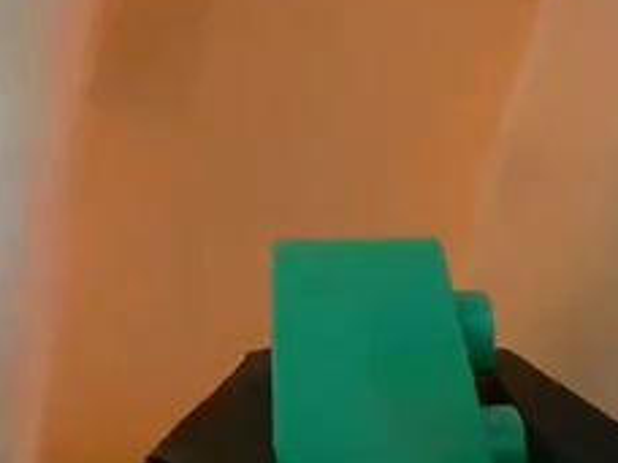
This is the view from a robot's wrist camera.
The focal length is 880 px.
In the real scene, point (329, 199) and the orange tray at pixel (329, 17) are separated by 43 mm, point to point.
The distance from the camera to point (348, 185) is 211 mm.
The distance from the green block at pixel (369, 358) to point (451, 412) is 10 mm.
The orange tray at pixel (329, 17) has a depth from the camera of 192 mm.
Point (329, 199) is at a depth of 210 mm.
